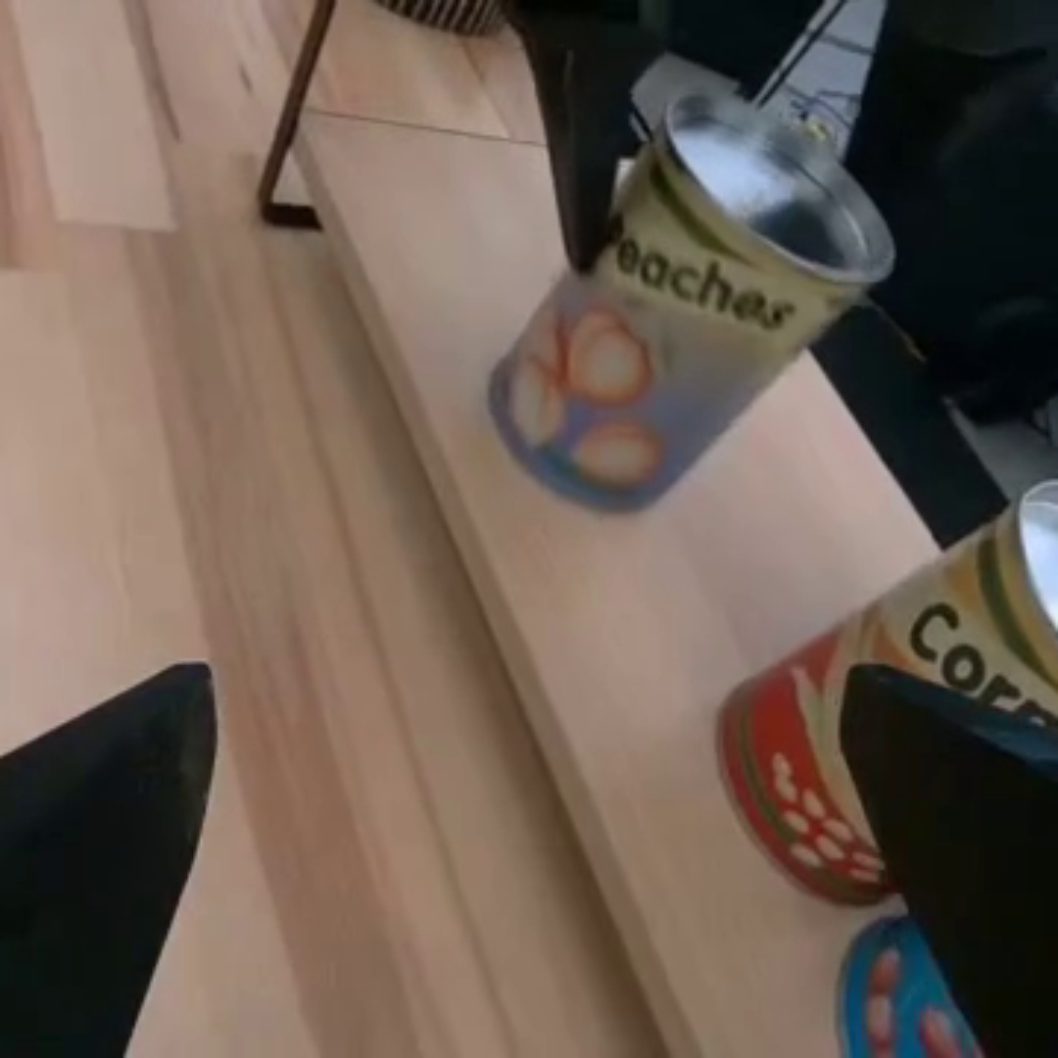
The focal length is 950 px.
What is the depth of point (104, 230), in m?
0.33
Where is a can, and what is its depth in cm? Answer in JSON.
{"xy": [745, 254], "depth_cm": 21.7}
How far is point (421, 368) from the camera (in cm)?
29.1
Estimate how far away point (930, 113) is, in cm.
23.9
